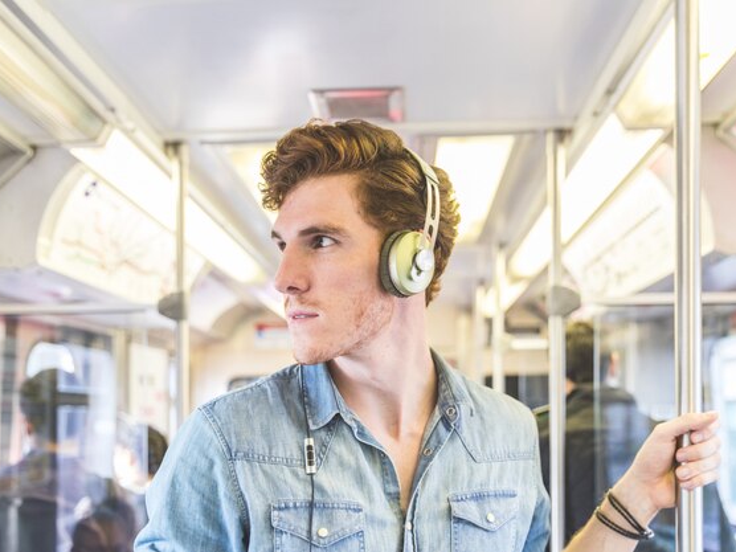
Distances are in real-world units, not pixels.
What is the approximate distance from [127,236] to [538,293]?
3.60 metres

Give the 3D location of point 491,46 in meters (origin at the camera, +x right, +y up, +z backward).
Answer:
(0.36, 0.67, -2.43)

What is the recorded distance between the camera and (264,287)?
7.50 m

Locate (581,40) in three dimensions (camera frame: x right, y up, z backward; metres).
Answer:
(0.61, 0.67, -2.39)

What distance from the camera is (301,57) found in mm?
2483

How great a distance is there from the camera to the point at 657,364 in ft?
14.6

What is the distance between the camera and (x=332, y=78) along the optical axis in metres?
2.66

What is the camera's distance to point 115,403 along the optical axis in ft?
15.0

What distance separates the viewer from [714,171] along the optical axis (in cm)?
311

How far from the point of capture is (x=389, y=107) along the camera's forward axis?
2.91m

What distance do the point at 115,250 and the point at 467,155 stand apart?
2.44 metres

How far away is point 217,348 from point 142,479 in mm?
5647

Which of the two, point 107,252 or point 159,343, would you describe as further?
point 159,343

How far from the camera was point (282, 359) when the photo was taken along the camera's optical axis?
32.5 ft

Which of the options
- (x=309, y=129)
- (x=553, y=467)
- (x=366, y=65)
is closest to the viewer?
(x=309, y=129)

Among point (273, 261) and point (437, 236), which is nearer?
point (437, 236)

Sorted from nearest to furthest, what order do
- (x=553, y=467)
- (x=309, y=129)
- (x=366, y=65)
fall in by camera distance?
(x=309, y=129) → (x=366, y=65) → (x=553, y=467)

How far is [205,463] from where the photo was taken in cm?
167

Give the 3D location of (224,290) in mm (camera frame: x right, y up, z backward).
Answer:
(-1450, -147, -8354)

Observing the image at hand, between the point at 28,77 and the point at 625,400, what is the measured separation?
3.34 m

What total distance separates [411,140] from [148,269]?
120 inches

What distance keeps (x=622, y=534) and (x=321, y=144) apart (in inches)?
43.1

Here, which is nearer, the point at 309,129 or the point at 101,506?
the point at 309,129
